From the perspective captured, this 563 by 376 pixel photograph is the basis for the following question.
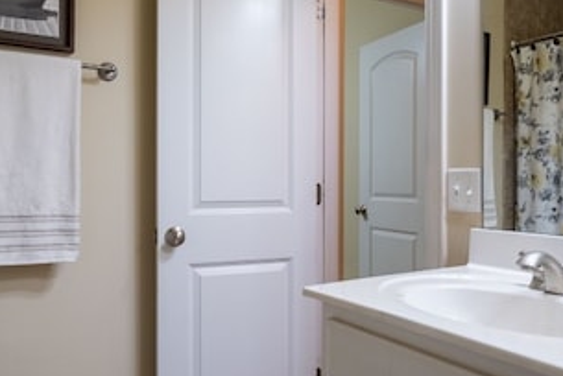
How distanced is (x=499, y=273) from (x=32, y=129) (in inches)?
52.9

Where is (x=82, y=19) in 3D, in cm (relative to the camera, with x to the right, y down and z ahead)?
(-63, -54, 171)

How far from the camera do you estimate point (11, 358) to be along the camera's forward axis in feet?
5.37

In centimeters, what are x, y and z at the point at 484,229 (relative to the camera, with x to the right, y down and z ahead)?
(52, 11, 131)

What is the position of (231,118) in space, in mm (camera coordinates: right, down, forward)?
(-164, -238, 1809)

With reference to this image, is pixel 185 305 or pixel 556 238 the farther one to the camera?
pixel 185 305

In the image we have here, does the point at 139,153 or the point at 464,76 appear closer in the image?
the point at 464,76

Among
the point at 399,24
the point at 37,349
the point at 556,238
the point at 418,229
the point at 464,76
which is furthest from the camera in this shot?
the point at 399,24

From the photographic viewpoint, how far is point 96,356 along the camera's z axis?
1751mm

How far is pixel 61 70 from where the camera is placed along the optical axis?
1605 mm

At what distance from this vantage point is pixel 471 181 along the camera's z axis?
1340 mm

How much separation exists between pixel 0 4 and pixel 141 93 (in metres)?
0.46

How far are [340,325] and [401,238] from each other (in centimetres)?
164

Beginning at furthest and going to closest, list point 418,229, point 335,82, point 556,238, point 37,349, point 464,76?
point 418,229, point 335,82, point 37,349, point 464,76, point 556,238

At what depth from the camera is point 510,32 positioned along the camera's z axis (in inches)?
49.9

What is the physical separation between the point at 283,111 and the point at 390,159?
1.00 m

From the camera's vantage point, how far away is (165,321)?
68.4 inches

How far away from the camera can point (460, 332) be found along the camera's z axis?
0.73 m

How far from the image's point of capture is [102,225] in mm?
1751

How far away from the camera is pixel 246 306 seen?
1.84 meters

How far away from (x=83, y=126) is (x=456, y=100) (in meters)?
1.15

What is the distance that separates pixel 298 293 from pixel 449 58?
0.98 metres
